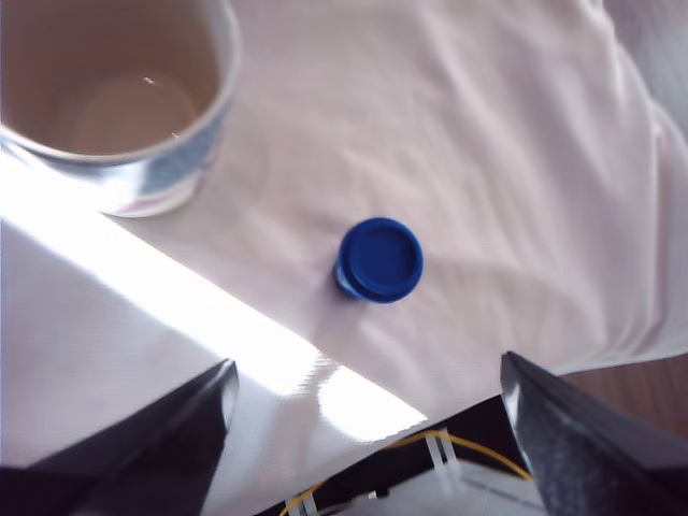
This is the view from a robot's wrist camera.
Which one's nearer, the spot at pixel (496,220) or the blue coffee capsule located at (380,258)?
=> blue coffee capsule located at (380,258)
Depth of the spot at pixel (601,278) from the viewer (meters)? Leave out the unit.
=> 0.265
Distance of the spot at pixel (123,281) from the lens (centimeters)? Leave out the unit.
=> 19.6
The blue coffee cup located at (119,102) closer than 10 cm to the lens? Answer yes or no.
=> No
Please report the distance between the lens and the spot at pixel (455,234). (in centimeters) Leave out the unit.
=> 24.1
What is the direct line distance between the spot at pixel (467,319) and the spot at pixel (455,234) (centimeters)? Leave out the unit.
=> 4.2
